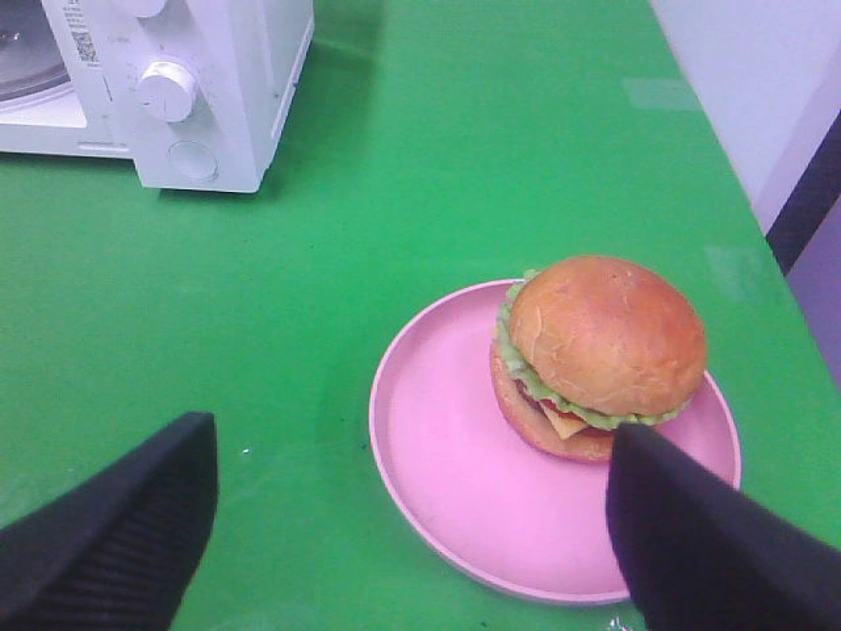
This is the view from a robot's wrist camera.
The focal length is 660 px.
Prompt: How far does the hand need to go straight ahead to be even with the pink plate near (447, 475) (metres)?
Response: About 0.21 m

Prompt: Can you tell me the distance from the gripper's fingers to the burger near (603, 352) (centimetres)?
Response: About 23 cm

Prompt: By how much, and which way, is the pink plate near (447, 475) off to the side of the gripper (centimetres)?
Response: Right 2 cm

